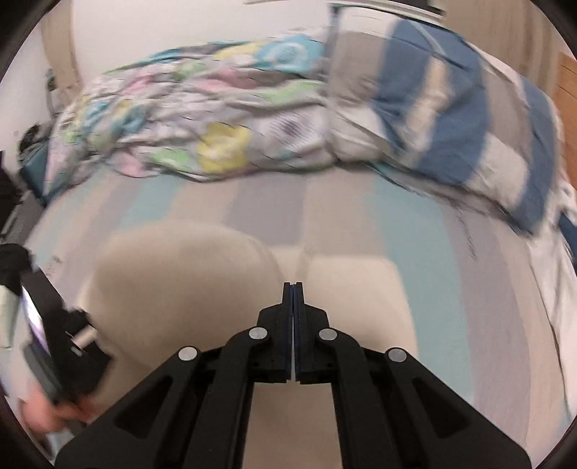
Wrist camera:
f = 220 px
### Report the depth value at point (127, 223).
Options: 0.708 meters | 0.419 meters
0.419 meters

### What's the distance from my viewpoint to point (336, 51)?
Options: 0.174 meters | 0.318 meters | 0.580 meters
0.318 meters

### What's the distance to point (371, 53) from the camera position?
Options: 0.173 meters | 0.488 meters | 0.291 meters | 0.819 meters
0.291 meters

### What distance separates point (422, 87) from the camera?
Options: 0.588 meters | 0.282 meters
0.282 meters

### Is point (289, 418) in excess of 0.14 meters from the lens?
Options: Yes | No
Yes

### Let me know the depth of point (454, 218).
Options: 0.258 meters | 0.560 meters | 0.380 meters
0.380 meters

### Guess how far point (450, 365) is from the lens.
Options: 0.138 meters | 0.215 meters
0.215 meters

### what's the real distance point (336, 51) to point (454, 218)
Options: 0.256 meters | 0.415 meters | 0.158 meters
0.415 meters

